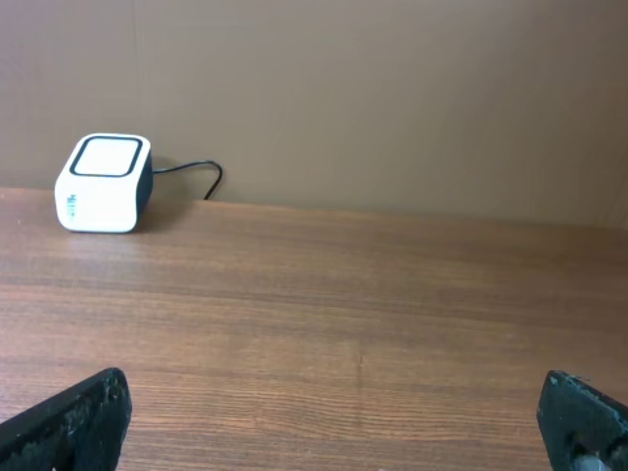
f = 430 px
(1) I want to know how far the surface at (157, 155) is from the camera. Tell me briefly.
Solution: Maybe 61.9 centimeters.
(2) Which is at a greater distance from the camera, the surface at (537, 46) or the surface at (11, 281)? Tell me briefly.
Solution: It's the surface at (537, 46).
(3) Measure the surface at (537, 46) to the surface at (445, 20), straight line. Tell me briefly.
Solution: My estimate is 13.0 centimeters.
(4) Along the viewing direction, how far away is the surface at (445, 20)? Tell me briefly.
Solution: It's roughly 53.6 centimeters from the lens.
